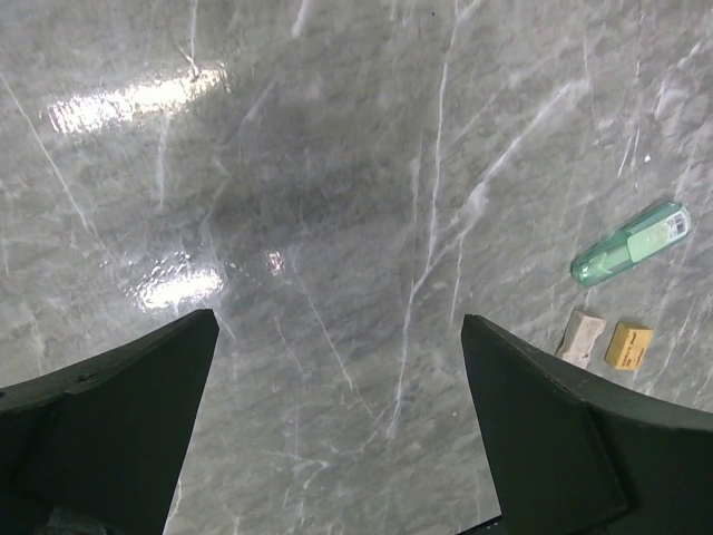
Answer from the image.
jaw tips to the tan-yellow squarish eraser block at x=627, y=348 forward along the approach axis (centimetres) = 7.4
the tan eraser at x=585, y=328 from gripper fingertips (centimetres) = 21.7
